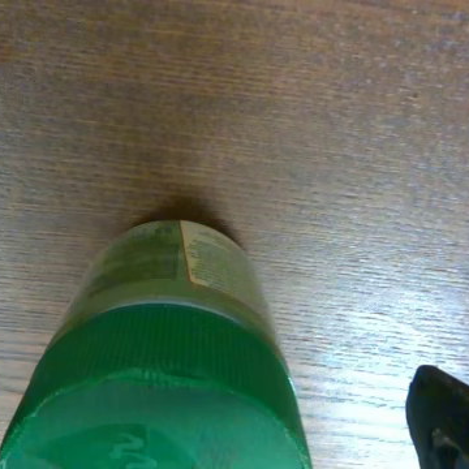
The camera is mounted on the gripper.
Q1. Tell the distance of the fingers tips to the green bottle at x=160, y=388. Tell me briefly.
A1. The distance separating the green bottle at x=160, y=388 from the fingertips is 2.3 cm.

